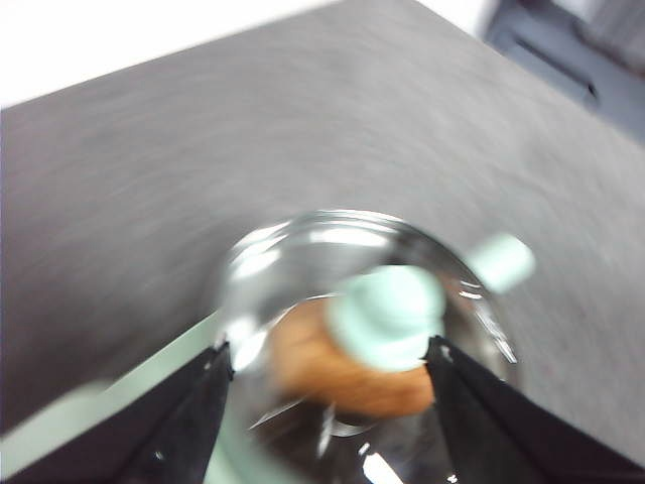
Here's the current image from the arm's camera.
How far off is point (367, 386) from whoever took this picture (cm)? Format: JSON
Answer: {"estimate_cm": 21.9}
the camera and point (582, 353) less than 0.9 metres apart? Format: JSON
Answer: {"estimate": true}
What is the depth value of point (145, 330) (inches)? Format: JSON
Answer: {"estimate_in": 13.3}
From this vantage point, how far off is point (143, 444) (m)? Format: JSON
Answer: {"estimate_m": 0.077}
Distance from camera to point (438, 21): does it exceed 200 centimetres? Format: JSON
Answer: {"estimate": false}
